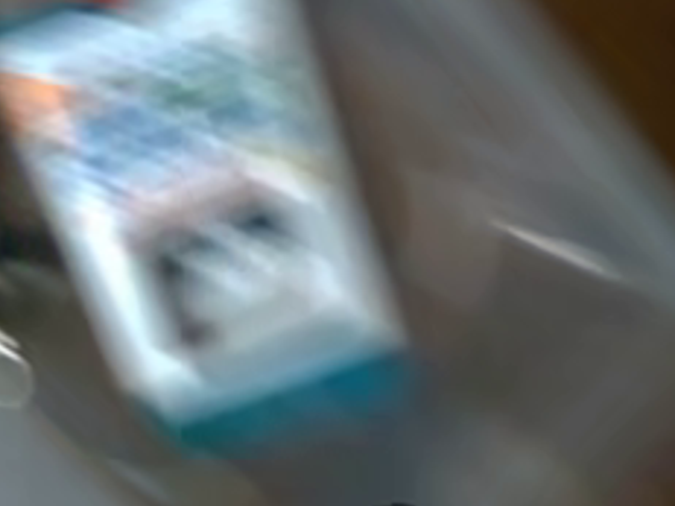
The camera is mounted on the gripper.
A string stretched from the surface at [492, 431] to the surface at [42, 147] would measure 7.4 inches.
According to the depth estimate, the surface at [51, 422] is 12.4 inches from the camera.
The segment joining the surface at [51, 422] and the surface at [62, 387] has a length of 0.5 inches.
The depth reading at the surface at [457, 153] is 13.0 inches.
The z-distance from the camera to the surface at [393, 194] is 12.9 inches.
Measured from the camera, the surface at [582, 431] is 14.3 inches away.
